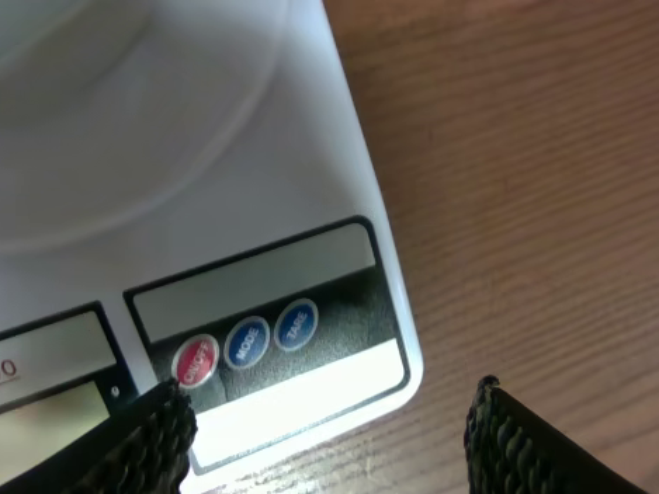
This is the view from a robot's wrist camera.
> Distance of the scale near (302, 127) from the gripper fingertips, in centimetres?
7.2
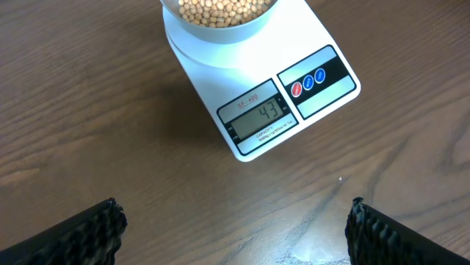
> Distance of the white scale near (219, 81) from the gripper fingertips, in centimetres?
17.5
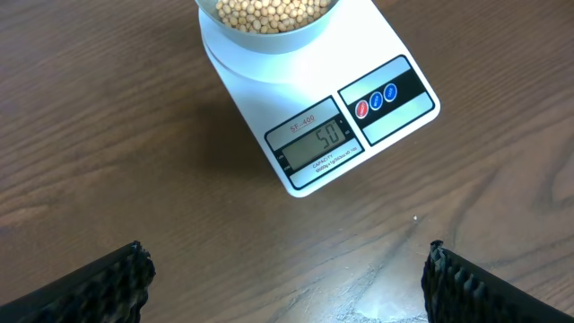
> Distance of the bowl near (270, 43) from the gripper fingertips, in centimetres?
16.2
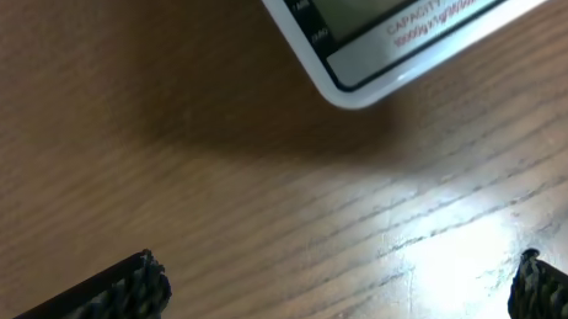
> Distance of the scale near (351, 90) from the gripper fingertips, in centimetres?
6.1
